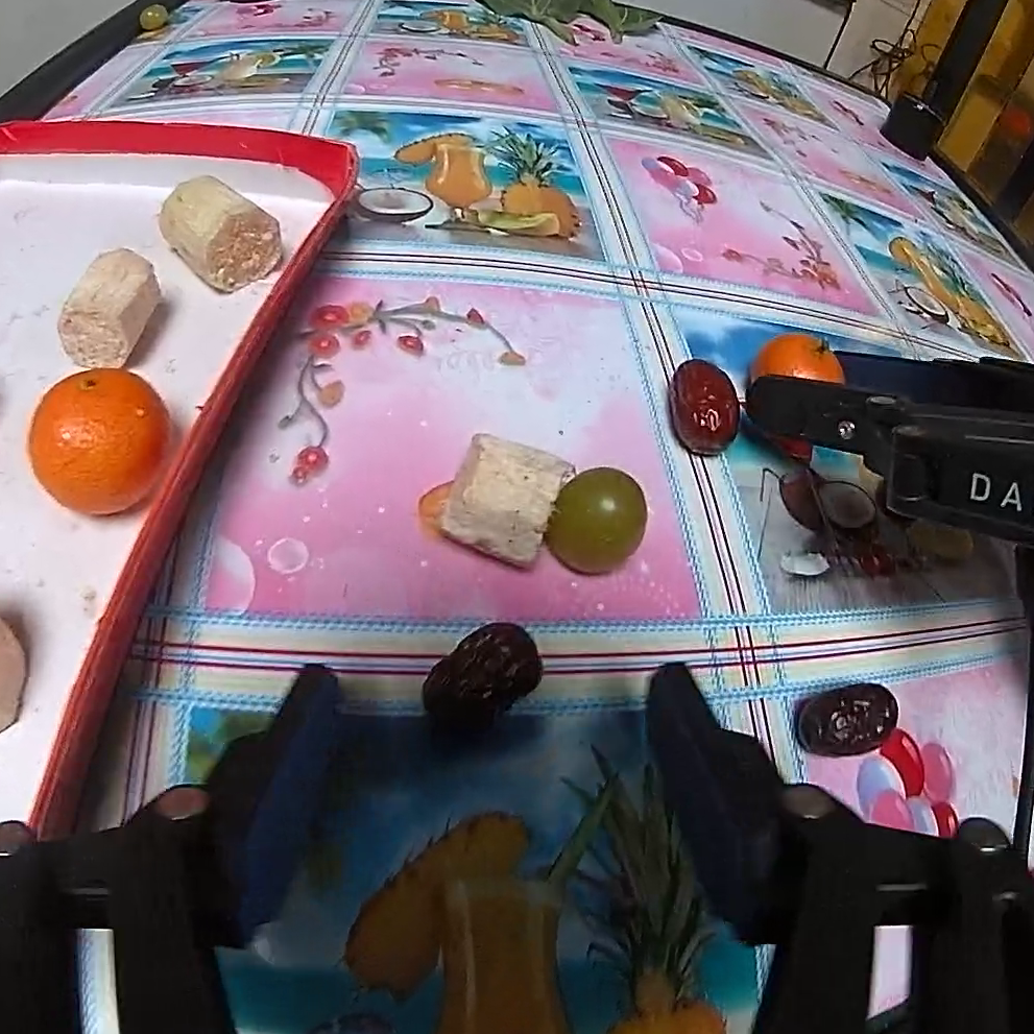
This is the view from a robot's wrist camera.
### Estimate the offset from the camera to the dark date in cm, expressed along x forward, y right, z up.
(12.7, -0.2, -3.6)

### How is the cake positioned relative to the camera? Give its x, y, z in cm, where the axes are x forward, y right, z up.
(14.2, 0.3, 0.2)

